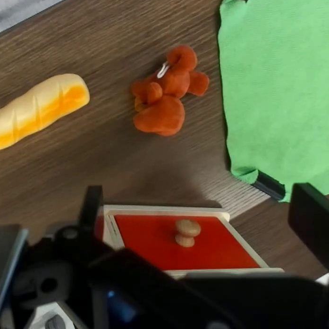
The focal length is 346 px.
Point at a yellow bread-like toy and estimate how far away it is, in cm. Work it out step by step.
Position in the image: (34, 111)
Endpoints: (21, 95), (40, 129)
Apparent span = √((40 - 21)² + (129 - 95)²) = 39 px
Actual span ≈ 3.2 cm
Depth = focal length · actual span / apparent span = 346 · 3.2 / 39 = 28.4 cm
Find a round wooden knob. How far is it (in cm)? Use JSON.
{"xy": [187, 232], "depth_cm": 31.0}
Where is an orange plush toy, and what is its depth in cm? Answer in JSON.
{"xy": [163, 100], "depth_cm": 29.6}
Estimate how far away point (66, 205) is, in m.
0.348
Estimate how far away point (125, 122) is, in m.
0.330
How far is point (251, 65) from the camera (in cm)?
33.5
